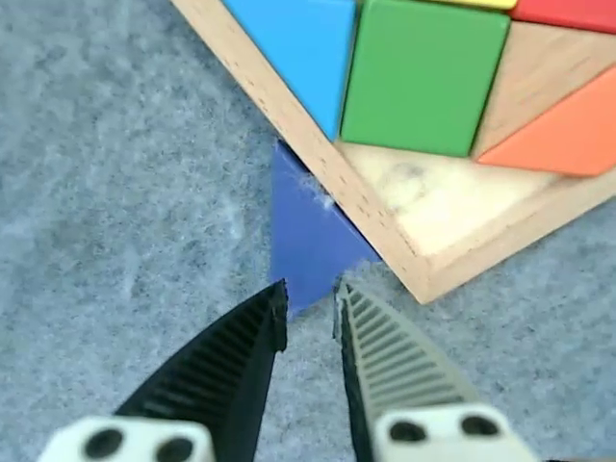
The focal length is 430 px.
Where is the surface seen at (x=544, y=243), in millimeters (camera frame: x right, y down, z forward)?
(77, 3, 143)

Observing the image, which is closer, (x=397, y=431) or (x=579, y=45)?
(x=397, y=431)

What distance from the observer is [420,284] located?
0.144 m

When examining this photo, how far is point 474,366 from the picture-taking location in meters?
0.167

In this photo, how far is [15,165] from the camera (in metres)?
0.131

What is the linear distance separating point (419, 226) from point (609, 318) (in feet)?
0.269

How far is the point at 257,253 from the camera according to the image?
0.475 ft

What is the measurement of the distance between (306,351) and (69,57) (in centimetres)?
12.1

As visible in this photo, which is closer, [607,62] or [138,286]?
[607,62]

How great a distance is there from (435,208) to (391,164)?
21 mm

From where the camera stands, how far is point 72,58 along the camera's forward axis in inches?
4.63

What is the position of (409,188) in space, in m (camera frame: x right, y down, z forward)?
(0.031, -0.013, 0.132)

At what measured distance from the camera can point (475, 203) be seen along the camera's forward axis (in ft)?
0.442

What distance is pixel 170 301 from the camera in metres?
0.154

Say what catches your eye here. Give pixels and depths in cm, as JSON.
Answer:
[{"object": "dark blue triangle", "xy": [308, 232], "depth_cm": 13.6}]

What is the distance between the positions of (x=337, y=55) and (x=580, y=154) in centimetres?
7.2

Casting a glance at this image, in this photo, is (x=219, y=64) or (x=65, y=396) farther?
(x=65, y=396)

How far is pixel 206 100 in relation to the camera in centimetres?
12.3
